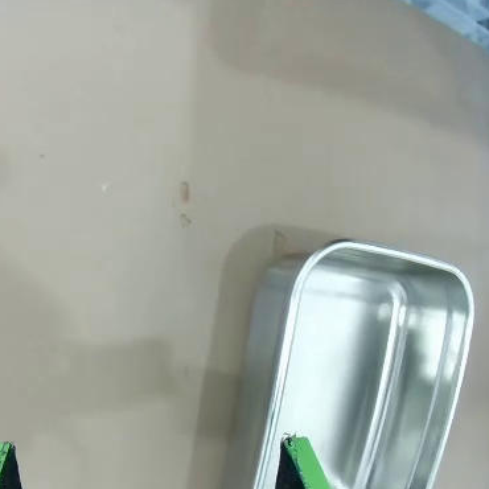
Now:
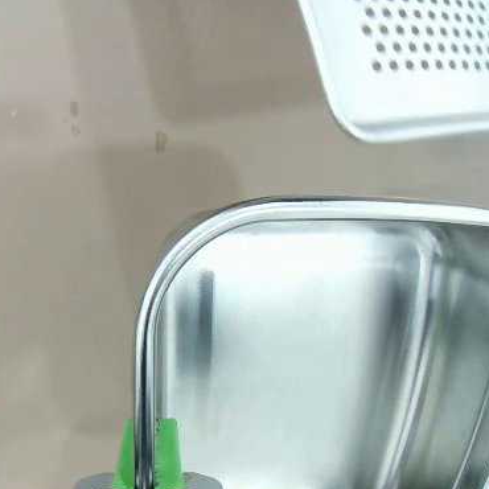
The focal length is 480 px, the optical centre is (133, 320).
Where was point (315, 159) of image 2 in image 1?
hidden
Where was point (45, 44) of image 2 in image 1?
[156, 101]
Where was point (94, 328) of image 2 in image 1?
[181, 466]
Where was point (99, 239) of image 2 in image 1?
[201, 360]
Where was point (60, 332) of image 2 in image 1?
[139, 471]
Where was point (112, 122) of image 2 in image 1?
[230, 214]
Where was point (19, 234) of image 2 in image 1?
[101, 348]
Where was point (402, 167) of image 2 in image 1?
out of view
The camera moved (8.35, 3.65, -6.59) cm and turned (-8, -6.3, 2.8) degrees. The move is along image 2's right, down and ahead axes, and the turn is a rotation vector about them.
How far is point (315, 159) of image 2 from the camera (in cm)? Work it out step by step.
Match in image 1: hidden, so can't triangulate
Depth by eye ~ 30.4 cm
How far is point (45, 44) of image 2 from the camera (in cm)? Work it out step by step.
Match in image 1: (156, 101)
Lens distortion: too large to triangulate
Depth by eye ~ 26.5 cm
